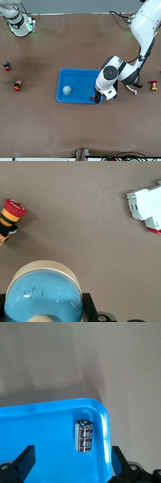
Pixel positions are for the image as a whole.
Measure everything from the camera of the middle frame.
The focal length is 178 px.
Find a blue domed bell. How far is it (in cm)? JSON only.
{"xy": [43, 303], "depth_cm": 11.7}
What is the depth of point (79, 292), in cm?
13.7
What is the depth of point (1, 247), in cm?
31.9
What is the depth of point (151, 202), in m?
0.26
